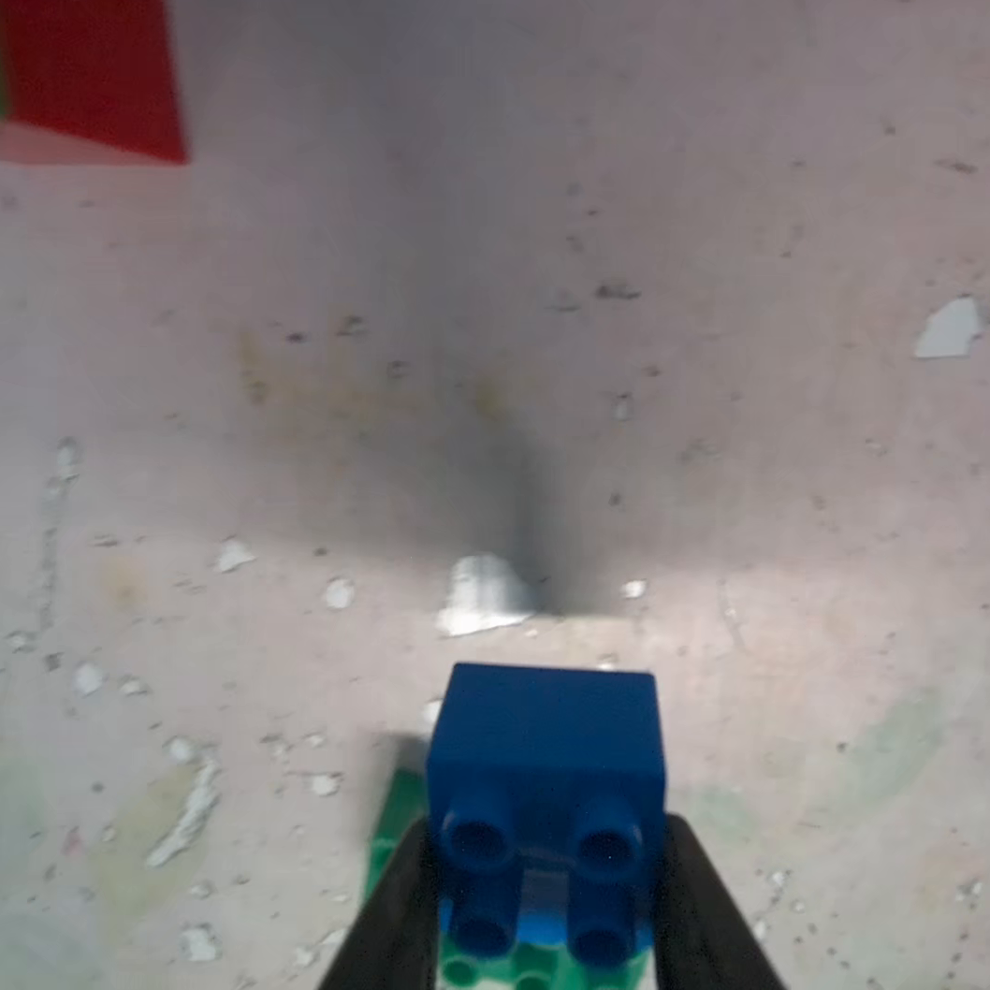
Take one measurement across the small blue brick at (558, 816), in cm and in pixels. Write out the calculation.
Physical span: about 3.1 cm
Edge pixels: (429, 809), (663, 823)
Span in pixels = sqrt((663 - 429)^2 + (823 - 809)^2) = 234 px
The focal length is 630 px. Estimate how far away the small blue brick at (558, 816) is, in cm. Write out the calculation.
Depth = focal length * physical span / span in pixels = 630 * 3.1 / 234 = 8.3 cm
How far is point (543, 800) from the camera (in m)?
0.083
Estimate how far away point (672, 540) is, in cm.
12.6
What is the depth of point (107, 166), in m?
0.109
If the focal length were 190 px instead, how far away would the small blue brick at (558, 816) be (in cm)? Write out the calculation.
Depth = focal length * physical span / span in pixels = 190 * 3.1 / 234 = 2.5 cm
